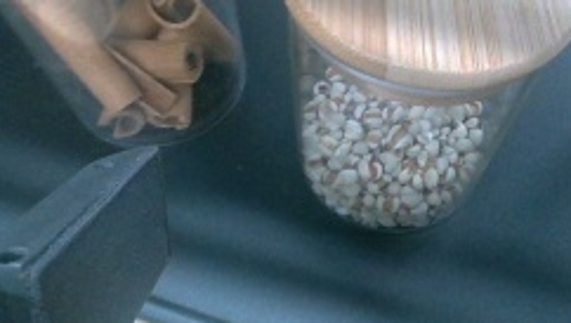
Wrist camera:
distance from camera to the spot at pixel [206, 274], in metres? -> around 0.166 metres
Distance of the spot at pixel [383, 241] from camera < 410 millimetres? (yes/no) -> yes
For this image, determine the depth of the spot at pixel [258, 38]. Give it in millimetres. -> around 210 millimetres
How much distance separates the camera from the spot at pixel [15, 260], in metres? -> around 0.066 metres
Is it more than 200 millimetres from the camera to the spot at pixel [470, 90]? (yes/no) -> no
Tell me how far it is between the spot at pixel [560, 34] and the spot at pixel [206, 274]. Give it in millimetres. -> around 122 millimetres
